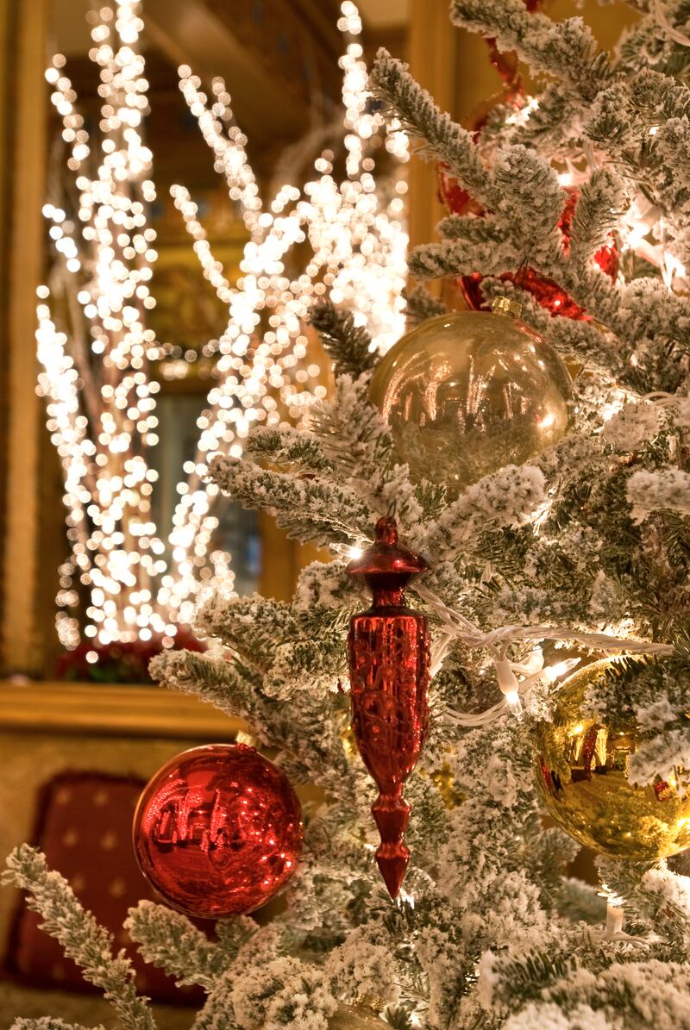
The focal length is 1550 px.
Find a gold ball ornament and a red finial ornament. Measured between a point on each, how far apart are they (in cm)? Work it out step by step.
Gold ball ornament: at (470, 395), depth ≈ 77.0 cm
Red finial ornament: at (388, 688), depth ≈ 73.1 cm
Gap across the image ≈ 14.8 cm
Depth gap = 77.0 − 73.1 = 3.9 cm
Total distance = √(gap across the image² + depth gap²) = √(14.8² + 3.9²) = 15.3 cm
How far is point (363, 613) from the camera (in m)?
0.740
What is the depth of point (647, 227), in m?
0.940
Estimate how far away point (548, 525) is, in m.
0.797
